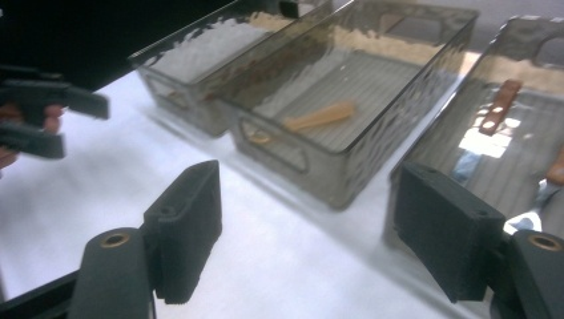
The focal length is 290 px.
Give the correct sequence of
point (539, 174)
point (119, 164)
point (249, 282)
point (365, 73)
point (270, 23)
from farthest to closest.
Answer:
point (270, 23) → point (365, 73) → point (119, 164) → point (539, 174) → point (249, 282)

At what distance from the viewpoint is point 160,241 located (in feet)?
0.210

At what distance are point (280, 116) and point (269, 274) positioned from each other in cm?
19.5

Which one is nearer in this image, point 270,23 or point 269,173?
point 269,173

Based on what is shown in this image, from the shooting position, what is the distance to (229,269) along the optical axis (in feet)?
0.784

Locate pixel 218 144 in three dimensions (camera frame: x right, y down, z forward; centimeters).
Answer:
(-7.6, -1.8, 34.9)

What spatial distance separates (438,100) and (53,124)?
413 millimetres

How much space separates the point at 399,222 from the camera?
0.095m

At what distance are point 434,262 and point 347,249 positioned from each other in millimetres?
162

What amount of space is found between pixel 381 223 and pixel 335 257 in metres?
0.049

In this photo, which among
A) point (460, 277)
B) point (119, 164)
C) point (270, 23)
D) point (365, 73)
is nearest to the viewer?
point (460, 277)

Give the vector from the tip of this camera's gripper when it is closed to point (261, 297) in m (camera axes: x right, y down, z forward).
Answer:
(-0.024, 0.098, 0.107)

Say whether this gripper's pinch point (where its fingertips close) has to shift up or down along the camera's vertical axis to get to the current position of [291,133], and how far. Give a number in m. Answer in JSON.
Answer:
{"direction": "up", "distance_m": 0.027}

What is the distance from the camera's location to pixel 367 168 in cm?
25.3

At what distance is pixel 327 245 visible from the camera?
0.786ft

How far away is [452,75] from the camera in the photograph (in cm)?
33.3

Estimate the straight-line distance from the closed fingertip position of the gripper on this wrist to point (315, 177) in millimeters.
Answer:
133

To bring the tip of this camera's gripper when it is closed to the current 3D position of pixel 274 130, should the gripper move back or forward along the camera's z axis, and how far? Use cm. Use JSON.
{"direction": "forward", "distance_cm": 12.8}

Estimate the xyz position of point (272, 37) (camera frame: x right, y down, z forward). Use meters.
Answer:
(-0.012, -0.149, 0.352)

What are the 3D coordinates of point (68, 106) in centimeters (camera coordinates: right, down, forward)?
(-21.3, -5.3, 28.7)

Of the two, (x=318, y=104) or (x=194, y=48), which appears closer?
(x=318, y=104)

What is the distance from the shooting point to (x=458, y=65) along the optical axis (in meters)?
0.333

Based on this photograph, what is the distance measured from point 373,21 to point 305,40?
0.118 m

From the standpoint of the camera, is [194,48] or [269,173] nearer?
[269,173]

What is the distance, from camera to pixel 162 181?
0.321m

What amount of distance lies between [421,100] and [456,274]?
249mm

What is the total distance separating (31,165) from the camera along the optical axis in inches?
14.96
